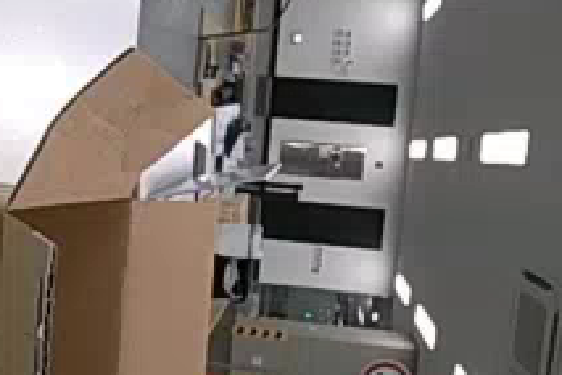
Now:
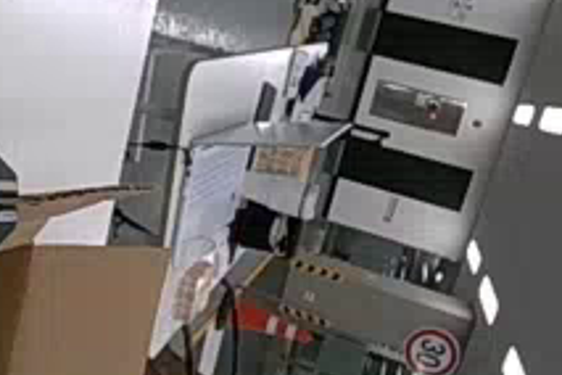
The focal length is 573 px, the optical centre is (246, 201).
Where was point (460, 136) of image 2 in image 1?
[366, 179]
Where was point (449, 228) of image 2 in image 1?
[375, 267]
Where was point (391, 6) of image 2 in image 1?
[279, 71]
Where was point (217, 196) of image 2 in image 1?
hidden
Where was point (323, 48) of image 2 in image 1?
[236, 108]
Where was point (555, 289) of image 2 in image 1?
[482, 300]
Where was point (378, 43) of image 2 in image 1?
[274, 106]
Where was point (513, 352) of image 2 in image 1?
[459, 369]
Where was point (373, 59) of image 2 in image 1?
[272, 122]
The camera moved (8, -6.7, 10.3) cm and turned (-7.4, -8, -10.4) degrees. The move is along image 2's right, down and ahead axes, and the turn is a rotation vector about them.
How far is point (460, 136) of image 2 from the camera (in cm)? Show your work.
In image 1: (366, 179)
Lens distortion: small
Without the rotation = (366, 179) rotated by (7.4, 8, 10.4) degrees = (463, 133)
Parallax in x = 463 - 460 = 3 px, too small to triangulate
Estimated depth ≈ 979.0 cm
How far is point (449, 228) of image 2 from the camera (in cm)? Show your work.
In image 1: (375, 267)
Lens distortion: small
Without the rotation = (375, 267) rotated by (7.4, 8, 10.4) degrees = (452, 224)
Parallax in y = 224 - 228 = -4 px, too small to triangulate
Estimated depth ≈ 1004.5 cm
